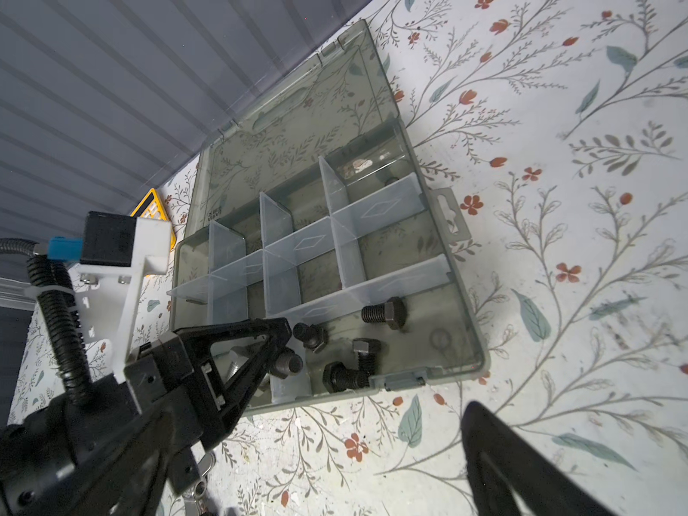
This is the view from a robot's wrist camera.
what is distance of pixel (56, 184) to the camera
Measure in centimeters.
48.7 centimetres

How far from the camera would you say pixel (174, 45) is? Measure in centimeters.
38.1 centimetres

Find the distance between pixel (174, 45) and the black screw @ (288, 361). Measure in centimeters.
43.7 centimetres

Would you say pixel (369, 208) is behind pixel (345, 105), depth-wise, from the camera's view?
nope

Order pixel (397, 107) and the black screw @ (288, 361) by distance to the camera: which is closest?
the black screw @ (288, 361)

